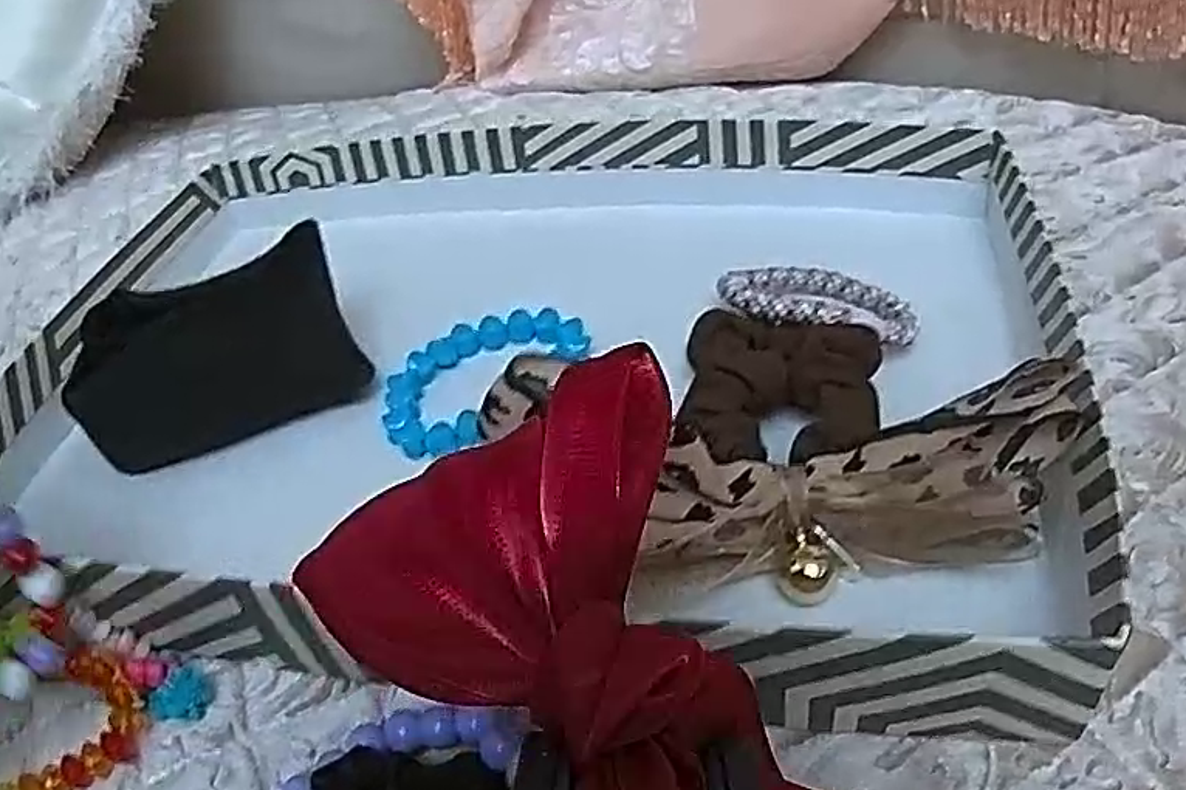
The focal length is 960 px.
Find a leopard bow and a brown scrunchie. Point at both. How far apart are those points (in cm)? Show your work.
Leopard bow: pixel (906, 494), depth ≈ 20.7 cm
Brown scrunchie: pixel (782, 378), depth ≈ 23.8 cm
Offset across the image ≈ 3.8 cm
Depth offset = 23.8 - 20.7 = 3.1 cm
Total distance = sqrt(offset across the image^2 + depth offset^2) = sqrt(3.8^2 + 3.1^2) = 4.9 cm
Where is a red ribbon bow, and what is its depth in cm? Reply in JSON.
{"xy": [527, 556], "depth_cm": 12.4}
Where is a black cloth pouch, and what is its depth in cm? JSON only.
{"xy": [217, 355], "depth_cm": 26.3}
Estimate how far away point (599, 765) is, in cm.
11.1
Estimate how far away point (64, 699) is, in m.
0.220
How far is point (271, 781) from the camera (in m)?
0.197
